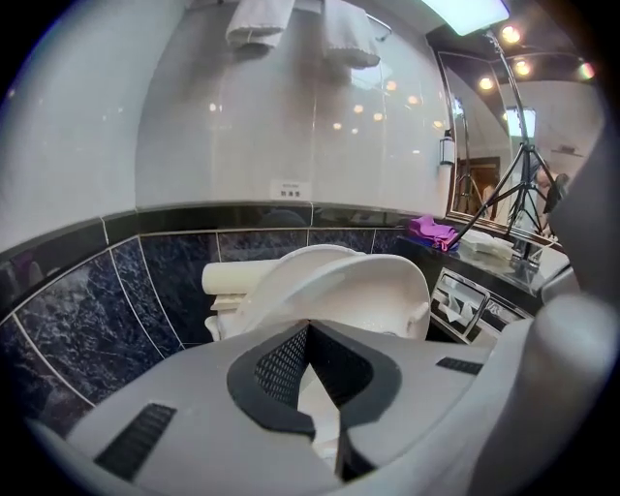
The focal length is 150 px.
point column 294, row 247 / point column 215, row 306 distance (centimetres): 23.5
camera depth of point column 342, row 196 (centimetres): 38.4
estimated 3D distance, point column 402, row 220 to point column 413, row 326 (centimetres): 43.5
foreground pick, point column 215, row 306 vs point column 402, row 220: point column 215, row 306
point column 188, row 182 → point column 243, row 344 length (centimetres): 36.7
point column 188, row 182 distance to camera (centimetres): 26.5
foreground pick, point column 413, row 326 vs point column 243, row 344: point column 243, row 344
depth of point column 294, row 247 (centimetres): 39.0
